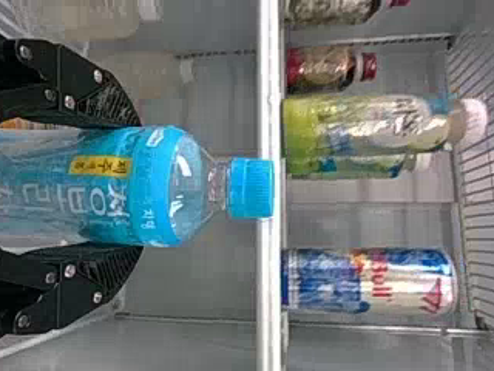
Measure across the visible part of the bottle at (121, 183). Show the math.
Real span ≈ 5.7 cm
Edges: (121, 129), (121, 243)
Span in the image = 243 - 129 = 114 px
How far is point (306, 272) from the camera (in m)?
0.26
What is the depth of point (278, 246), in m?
0.23
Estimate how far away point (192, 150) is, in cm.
16.8
